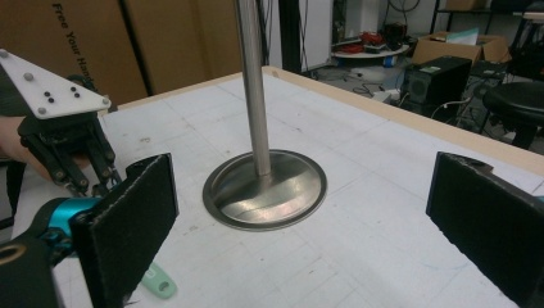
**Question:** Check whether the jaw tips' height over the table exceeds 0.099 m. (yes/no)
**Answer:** yes

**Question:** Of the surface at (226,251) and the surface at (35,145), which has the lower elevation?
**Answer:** the surface at (226,251)

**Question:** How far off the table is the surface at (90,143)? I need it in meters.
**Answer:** 0.072 m

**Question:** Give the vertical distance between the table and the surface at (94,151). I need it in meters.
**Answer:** 0.064 m

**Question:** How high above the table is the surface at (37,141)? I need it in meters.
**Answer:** 0.092 m

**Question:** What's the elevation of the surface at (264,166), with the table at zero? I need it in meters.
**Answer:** 0.023 m

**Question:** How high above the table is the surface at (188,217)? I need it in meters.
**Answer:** 0.000 m

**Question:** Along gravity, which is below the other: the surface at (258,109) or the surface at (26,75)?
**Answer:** the surface at (258,109)

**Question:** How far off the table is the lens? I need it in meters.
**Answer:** 0.211 m

